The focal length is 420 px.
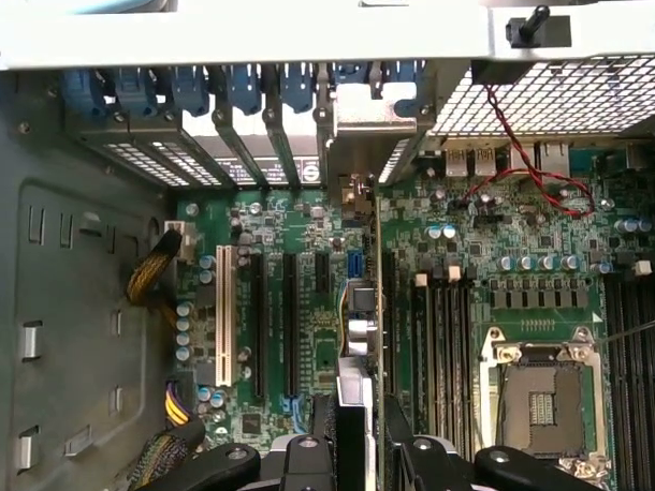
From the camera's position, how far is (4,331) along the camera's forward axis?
139mm

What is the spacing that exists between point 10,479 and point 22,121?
0.124 meters

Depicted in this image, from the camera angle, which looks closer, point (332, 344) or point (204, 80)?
point (204, 80)

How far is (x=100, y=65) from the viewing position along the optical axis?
0.128 m

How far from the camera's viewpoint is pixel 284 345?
0.263 m

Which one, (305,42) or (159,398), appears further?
(159,398)

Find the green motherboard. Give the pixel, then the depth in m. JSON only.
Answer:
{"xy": [303, 235], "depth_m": 0.276}

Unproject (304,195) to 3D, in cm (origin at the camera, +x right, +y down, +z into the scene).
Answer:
(-1.5, -3.3, 27.9)

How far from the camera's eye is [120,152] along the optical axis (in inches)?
7.60

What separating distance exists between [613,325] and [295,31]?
0.259 m

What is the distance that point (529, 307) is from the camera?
26.4 centimetres

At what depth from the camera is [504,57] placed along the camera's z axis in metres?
0.129

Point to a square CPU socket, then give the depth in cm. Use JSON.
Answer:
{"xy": [538, 400], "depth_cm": 26.4}

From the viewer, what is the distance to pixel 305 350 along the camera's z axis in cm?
26.9

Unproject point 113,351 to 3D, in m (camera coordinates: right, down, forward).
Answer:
(-0.108, 0.053, 0.209)

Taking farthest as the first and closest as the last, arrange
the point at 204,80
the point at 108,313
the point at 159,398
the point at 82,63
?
1. the point at 159,398
2. the point at 108,313
3. the point at 204,80
4. the point at 82,63

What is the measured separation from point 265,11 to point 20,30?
75 millimetres

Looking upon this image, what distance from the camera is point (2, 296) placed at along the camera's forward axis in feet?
0.453

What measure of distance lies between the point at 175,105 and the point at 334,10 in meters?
0.075

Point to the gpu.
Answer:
(354, 388)
